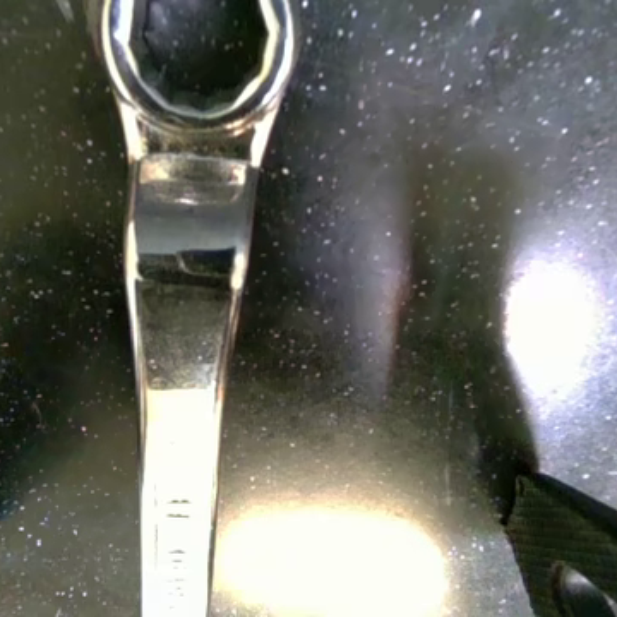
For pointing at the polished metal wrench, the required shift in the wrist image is up.
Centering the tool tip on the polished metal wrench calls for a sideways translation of 0.5 cm to the left.
